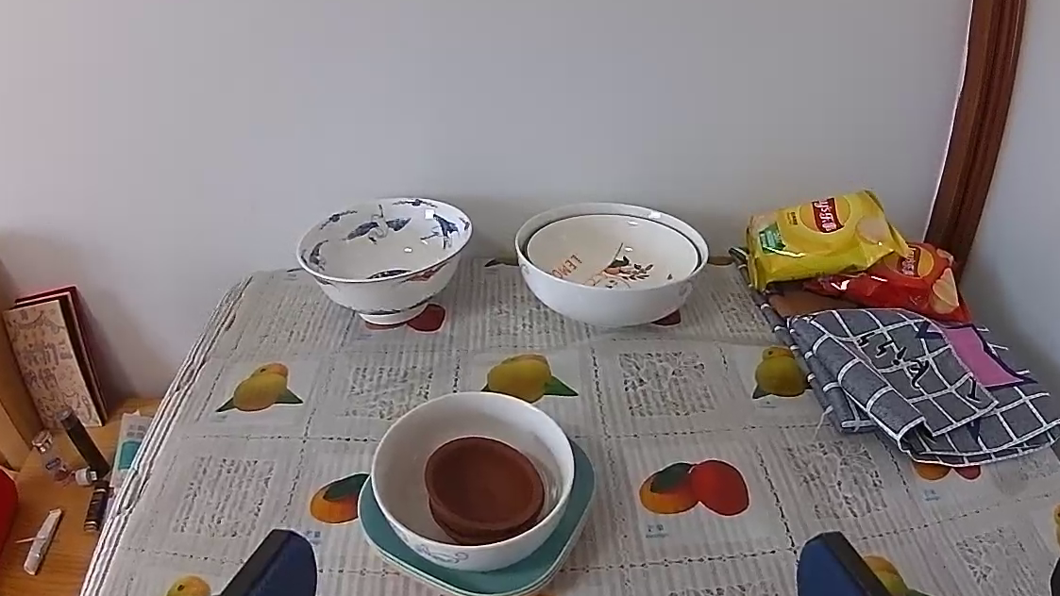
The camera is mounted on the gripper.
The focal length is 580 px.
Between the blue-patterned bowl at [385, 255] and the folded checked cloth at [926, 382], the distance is 58.9 centimeters.
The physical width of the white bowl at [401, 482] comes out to 12.3 centimeters.
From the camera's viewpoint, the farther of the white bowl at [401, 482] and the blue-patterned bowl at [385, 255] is the blue-patterned bowl.
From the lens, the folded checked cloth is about 48.0 centimeters away.
